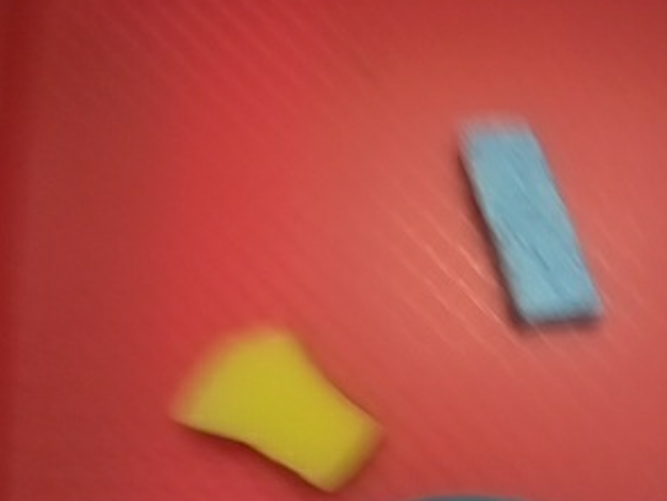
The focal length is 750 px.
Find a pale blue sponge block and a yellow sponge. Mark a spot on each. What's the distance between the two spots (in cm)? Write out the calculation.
Pale blue sponge block: pixel (552, 288), depth ≈ 23.8 cm
Yellow sponge: pixel (258, 395), depth ≈ 23.0 cm
Offset across the image ≈ 9.7 cm
Depth offset = 23.8 - 23.0 = 0.8 cm
Total distance = √(offset across the image² + depth offset²) = √(9.7² + 0.8²) = 9.7 cm
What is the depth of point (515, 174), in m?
0.238
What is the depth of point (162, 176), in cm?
25.1
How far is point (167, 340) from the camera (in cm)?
24.8
